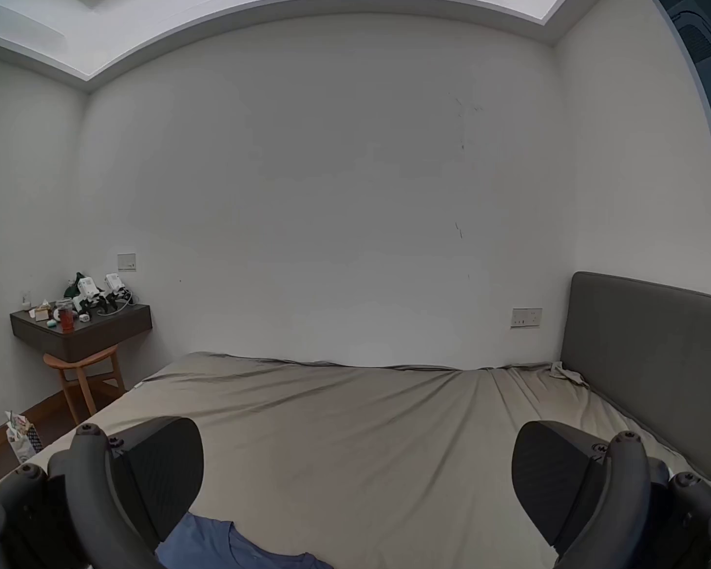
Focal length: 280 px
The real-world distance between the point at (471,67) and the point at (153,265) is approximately 198cm.
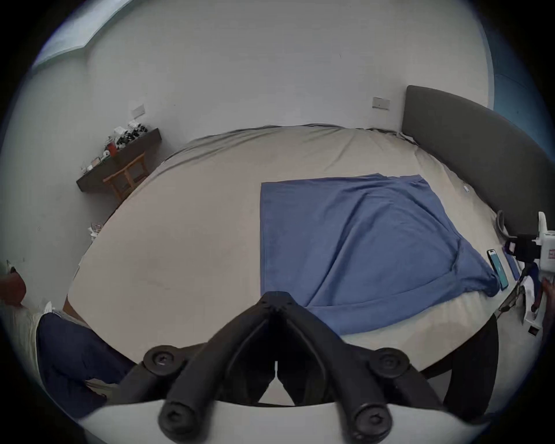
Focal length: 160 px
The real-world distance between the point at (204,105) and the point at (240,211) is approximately 121cm.
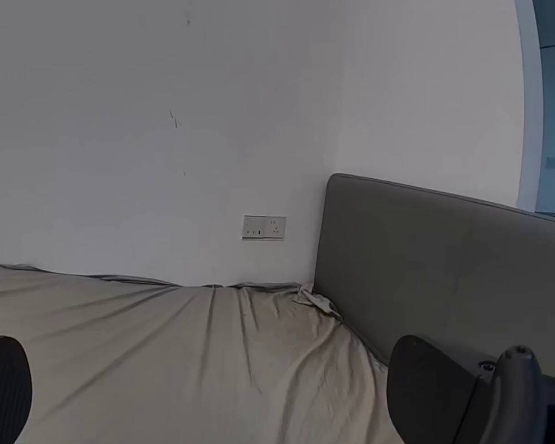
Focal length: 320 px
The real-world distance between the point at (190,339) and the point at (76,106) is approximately 92cm.
